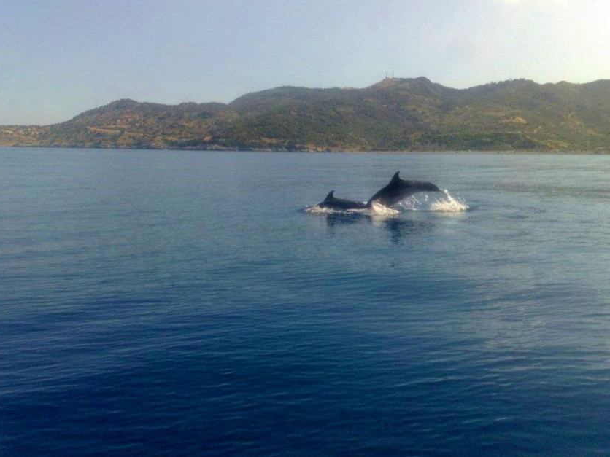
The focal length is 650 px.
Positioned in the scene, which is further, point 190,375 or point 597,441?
point 190,375

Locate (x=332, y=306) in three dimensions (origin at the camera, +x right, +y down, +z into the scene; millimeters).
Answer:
(929, 2650, 22203)

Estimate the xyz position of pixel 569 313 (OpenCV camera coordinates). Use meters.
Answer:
(8.64, 2.79, 21.37)

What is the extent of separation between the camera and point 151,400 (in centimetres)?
1454

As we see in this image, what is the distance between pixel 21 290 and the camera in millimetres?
24188

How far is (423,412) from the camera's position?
1401 cm

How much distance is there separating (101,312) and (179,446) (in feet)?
32.5

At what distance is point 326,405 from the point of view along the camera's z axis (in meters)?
14.3

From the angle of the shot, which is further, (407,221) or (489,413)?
(407,221)

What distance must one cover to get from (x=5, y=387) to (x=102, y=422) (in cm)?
327

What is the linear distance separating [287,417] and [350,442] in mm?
1625

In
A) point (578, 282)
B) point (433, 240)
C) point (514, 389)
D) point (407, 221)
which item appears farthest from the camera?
point (407, 221)

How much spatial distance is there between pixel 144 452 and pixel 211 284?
1301cm

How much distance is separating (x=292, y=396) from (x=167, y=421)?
9.28ft

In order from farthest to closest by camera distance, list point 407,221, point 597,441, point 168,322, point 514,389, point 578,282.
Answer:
point 407,221 > point 578,282 > point 168,322 > point 514,389 > point 597,441

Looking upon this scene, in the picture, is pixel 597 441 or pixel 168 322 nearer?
pixel 597 441

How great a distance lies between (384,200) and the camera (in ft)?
156

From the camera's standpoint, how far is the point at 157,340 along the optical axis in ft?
60.8

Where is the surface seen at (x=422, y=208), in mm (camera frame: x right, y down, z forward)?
(9061, -1568, 50312)

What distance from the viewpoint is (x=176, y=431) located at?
13.1 m

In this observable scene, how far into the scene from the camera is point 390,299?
23.0 m

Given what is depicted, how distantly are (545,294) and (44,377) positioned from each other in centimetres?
1706

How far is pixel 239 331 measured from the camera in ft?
63.4
